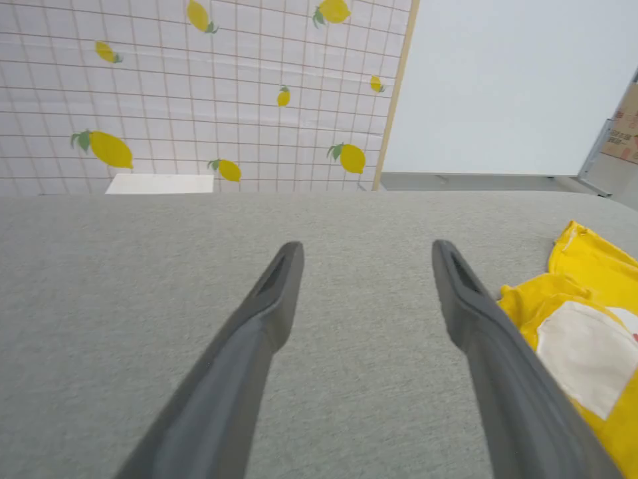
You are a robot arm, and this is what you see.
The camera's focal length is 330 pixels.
(1) Pick the farther one: the spot at (520, 410) or the T-shirt seen at (627, 400). Reply in plain English.
Solution: Seen from the camera, of the spot at (520, 410) and the T-shirt seen at (627, 400) the further one is the T-shirt seen at (627, 400).
(2) What is the distance between the camera and the spot at (567, 266) in meters? Reply in plain English.
Solution: Measured from the camera, the spot at (567, 266) is 0.322 metres away.
(3) What depth does the camera see the spot at (41, 458) at in meters? Reply in plain English.
Solution: The spot at (41, 458) has a depth from the camera of 0.164 metres.
(4) Estimate depth: the spot at (577, 116). Give it in meters. Reply in plain English.
Solution: From the viewpoint of this photo, the spot at (577, 116) is 1.256 metres away.
